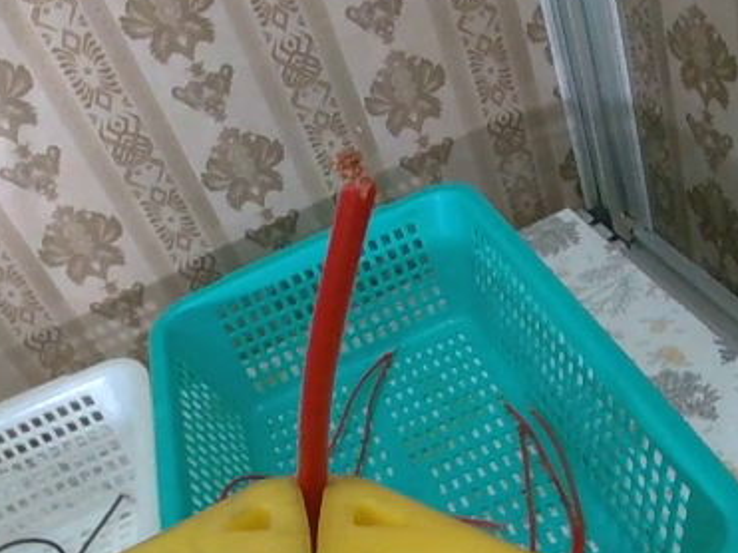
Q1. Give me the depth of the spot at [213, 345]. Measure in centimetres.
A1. approx. 59.0cm

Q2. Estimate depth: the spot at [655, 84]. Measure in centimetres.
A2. approx. 58.5cm

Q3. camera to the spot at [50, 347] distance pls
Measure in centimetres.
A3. approx. 63.5cm

